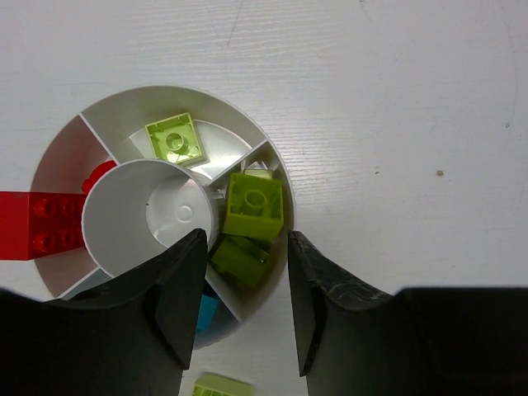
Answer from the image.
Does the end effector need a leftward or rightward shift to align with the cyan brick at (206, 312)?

left

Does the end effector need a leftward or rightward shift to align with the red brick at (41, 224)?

left

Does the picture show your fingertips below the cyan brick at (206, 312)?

no

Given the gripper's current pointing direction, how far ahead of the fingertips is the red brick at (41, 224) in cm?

0.6 cm

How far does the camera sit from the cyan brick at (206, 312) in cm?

18.2 cm

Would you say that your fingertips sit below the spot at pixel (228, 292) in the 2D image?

no

